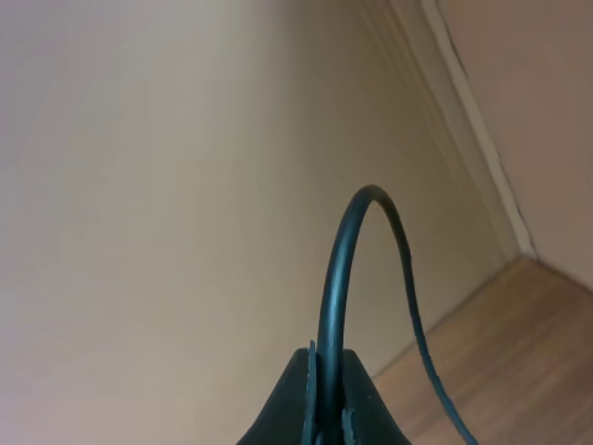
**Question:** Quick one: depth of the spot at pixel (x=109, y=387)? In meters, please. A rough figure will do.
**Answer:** 0.56 meters

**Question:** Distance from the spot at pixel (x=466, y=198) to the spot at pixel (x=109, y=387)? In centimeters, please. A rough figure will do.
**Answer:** 58 centimeters

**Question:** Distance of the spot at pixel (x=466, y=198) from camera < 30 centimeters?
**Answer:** no

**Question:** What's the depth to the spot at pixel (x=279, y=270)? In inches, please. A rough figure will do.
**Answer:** 22 inches

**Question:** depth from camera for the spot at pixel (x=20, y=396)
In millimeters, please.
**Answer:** 525 millimeters

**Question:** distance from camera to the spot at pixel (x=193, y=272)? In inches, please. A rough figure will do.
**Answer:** 21 inches

